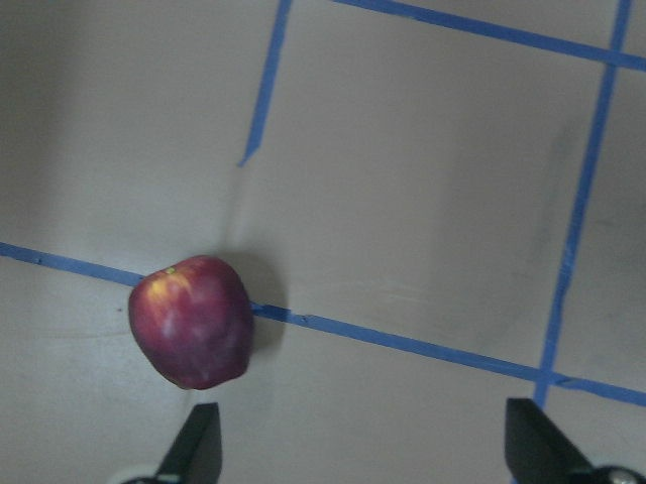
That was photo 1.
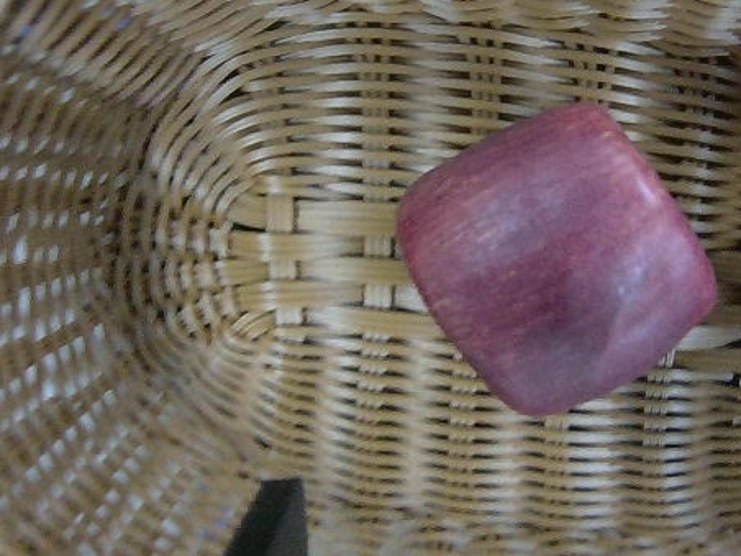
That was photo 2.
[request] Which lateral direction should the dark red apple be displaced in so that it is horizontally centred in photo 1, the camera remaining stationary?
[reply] Right.
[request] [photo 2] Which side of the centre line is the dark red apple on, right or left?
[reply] Right.
